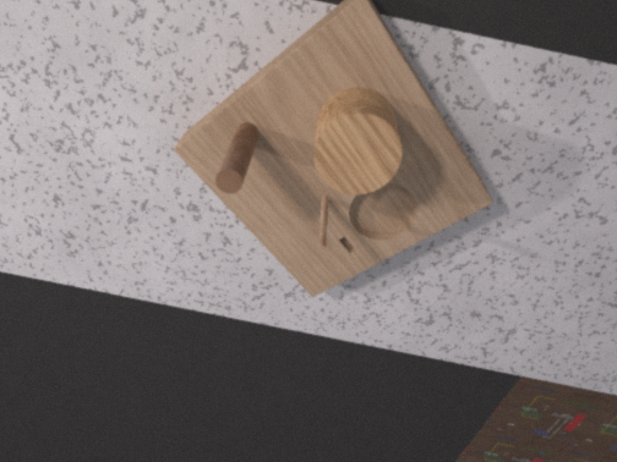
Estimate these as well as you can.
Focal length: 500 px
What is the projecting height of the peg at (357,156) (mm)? approx. 39 mm
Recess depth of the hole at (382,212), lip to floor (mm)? approx. 9 mm
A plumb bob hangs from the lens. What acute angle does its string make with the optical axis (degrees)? approx. 33 deg
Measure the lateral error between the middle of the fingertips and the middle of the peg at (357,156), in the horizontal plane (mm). approx. 21 mm
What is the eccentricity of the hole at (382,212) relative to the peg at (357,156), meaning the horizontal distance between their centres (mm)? approx. 59 mm
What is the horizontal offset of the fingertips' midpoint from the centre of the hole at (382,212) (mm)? approx. 80 mm
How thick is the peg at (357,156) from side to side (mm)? approx. 44 mm
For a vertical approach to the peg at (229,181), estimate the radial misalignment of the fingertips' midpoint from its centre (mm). approx. 53 mm
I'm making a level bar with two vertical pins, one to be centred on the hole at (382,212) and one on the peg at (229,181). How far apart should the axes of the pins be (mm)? approx. 97 mm
